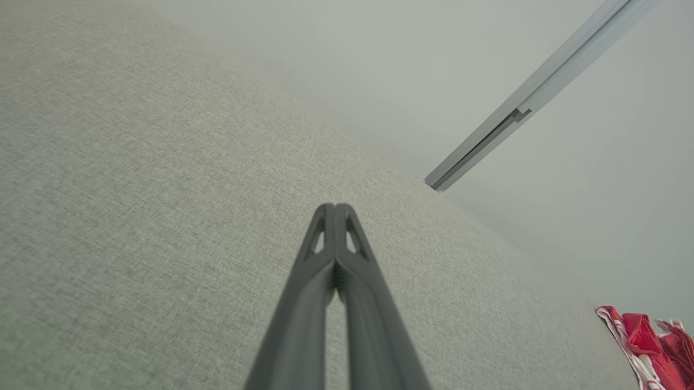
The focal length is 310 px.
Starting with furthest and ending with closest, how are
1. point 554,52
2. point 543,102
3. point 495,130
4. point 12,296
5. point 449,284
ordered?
point 495,130 → point 543,102 → point 554,52 → point 449,284 → point 12,296

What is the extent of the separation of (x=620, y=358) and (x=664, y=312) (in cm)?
68.3

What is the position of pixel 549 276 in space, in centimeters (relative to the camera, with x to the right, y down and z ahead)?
(31.6, 12.8, 47.8)

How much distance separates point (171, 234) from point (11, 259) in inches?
2.81

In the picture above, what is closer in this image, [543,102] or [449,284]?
[449,284]

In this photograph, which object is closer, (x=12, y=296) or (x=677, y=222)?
(x=12, y=296)

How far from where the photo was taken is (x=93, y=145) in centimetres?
19.4

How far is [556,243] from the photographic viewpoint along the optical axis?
0.800m

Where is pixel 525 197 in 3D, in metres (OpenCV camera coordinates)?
(0.434, 0.006, 0.746)

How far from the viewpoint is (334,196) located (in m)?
0.291

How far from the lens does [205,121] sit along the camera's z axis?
0.268 metres

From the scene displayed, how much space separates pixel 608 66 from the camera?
56.4cm

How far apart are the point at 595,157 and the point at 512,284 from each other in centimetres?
48.9

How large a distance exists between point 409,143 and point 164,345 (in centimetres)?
65.0

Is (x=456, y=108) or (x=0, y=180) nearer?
(x=0, y=180)

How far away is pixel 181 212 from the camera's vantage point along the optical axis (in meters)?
0.197

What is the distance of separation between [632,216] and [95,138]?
99.7 cm

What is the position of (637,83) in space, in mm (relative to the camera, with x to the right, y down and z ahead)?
(557, -213, 568)

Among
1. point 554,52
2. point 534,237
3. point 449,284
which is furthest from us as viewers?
point 534,237

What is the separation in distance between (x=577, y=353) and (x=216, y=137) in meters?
0.455

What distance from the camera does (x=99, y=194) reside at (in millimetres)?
176

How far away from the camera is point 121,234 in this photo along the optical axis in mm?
169

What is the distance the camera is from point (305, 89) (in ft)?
2.273
